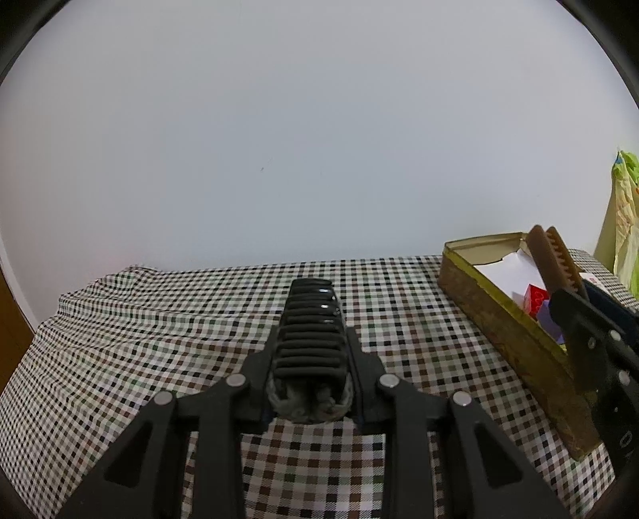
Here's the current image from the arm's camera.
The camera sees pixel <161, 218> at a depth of 34.3 cm.
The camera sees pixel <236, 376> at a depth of 7.8 cm.
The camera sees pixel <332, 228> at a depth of 33.8 cm.
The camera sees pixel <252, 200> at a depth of 32.6 cm.
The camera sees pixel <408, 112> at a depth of 24.8 cm.
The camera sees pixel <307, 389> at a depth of 7.4 cm.
